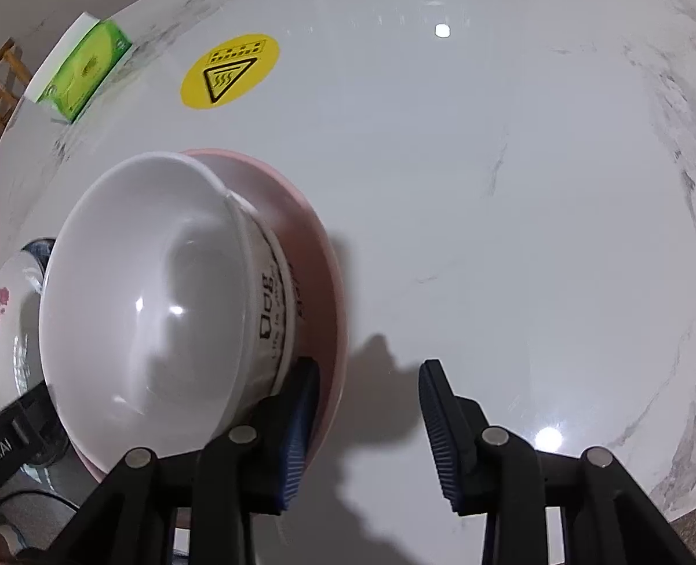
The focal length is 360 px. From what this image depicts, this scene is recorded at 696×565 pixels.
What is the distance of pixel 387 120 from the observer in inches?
8.51

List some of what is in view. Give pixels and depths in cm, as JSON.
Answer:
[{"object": "white bowl", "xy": [152, 290], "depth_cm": 14.5}, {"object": "white marble table", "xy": [546, 161], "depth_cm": 18.9}]

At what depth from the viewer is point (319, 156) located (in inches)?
8.60

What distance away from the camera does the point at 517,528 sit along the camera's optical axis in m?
0.047

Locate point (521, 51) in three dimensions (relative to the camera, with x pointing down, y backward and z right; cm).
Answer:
(-18.4, -21.4, 13.6)

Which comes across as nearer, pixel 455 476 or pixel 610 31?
pixel 455 476

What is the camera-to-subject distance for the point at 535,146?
0.632 ft

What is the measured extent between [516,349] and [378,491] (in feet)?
0.342

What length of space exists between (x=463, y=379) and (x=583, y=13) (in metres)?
0.362

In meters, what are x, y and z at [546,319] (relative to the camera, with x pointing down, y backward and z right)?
(0.020, -0.168, 0.105)

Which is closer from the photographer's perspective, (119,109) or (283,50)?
(283,50)

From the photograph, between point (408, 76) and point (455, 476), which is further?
point (408, 76)

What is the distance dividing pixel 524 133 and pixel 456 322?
0.434 feet

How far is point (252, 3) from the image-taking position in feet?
0.964

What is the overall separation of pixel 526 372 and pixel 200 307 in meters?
0.162

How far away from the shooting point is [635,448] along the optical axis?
5.43 inches

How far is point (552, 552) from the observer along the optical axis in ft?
0.437

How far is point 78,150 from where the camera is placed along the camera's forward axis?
291mm
